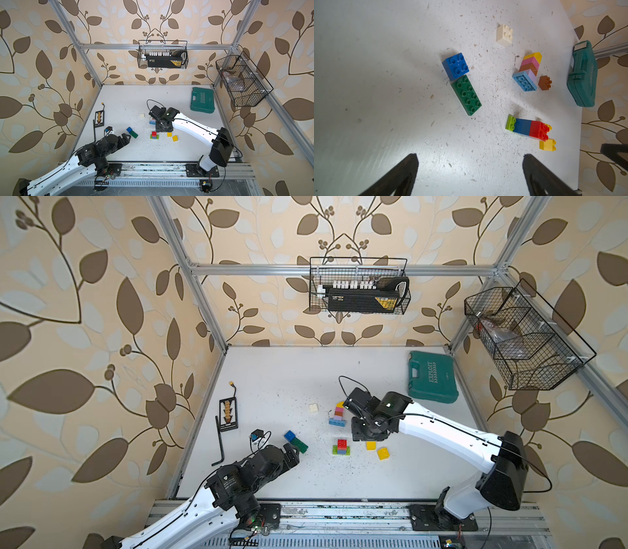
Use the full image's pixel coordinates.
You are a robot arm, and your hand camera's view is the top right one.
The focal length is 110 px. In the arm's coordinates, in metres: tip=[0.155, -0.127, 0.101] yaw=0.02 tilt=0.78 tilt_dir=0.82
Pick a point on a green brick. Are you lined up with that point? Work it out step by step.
Green brick: pixel (466, 95)
Where the gripper would land if lowered vertically: (437, 135)
Offset right in the image ≈ 0.044 m
Offset up in the image ≈ 0.060 m
Image right, in the arm's axes = (cos(yaw), sin(yaw)) = (cos(0.02), sin(0.02)) = (1.000, 0.020)
Image up, in the arm's axes = (-sin(yaw), cos(yaw)) = (-0.020, 1.000)
Move = offset right · image right + offset up · image up = 0.044 · (1.000, 0.020) + 0.060 · (-0.020, 1.000) = (0.043, 0.061) m
Goal = tip + move = (0.155, -0.127) + (0.043, 0.061) = (0.198, -0.066) m
Length of the move = √(0.043² + 0.061²) = 0.075 m
Lined up (within 0.02 m)? 0.075 ≥ 0.02, so no
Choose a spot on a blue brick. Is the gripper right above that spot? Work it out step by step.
Blue brick: pixel (455, 66)
Where the gripper would land if lowered vertically: (437, 135)
Offset right in the image ≈ 0.022 m
Offset up in the image ≈ 0.102 m
Image right, in the arm's axes = (cos(yaw), sin(yaw)) = (cos(0.02), sin(0.02)) = (1.000, 0.020)
Image up, in the arm's axes = (-sin(yaw), cos(yaw)) = (-0.020, 1.000)
Move = offset right · image right + offset up · image up = 0.022 · (1.000, 0.020) + 0.102 · (-0.020, 1.000) = (0.020, 0.102) m
Goal = tip + move = (0.155, -0.127) + (0.020, 0.102) = (0.175, -0.025) m
Length of the move = √(0.020² + 0.102²) = 0.104 m
Lined up (within 0.02 m)? 0.104 ≥ 0.02, so no
